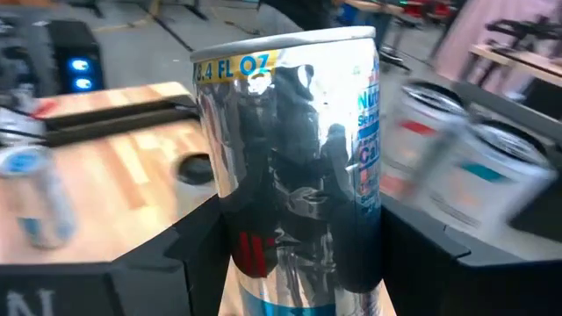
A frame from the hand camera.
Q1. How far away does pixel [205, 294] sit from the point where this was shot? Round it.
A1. About 7 centimetres

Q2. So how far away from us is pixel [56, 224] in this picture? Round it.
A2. About 35 centimetres

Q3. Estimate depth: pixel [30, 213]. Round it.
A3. About 33 centimetres

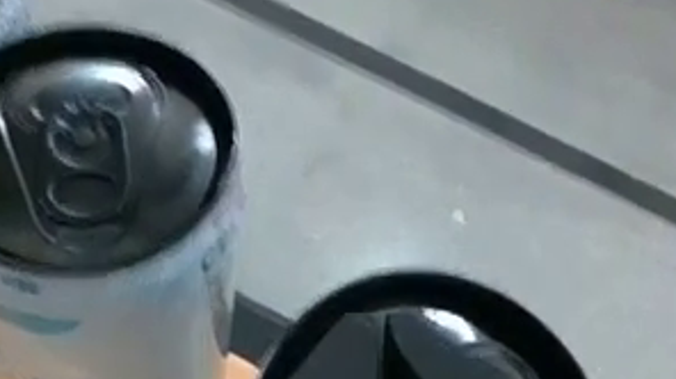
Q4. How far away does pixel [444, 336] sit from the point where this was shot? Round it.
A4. About 10 centimetres

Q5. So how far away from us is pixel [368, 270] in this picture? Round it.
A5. About 142 centimetres

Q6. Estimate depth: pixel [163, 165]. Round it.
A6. About 13 centimetres

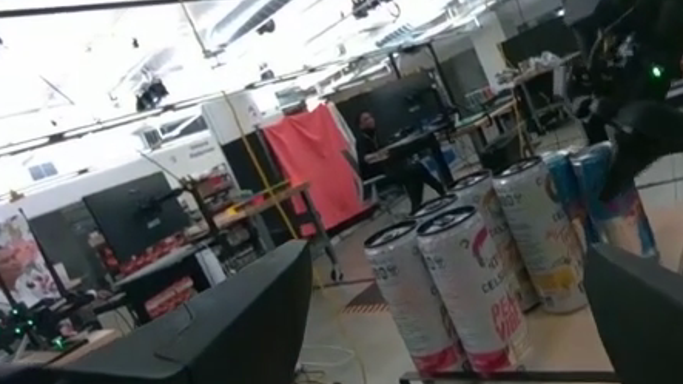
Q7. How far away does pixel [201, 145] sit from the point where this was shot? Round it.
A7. About 494 centimetres

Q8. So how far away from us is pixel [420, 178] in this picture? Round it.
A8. About 456 centimetres

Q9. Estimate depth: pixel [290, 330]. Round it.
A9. About 9 centimetres

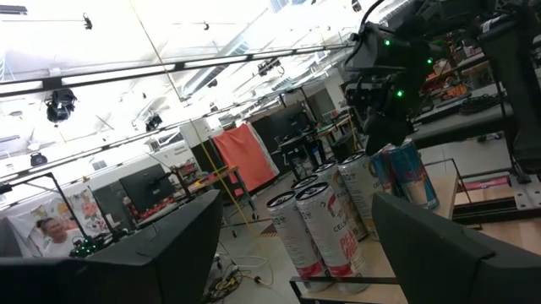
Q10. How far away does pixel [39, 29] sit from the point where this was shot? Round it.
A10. About 266 centimetres

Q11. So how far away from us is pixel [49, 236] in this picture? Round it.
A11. About 332 centimetres

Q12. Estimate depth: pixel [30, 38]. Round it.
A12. About 269 centimetres

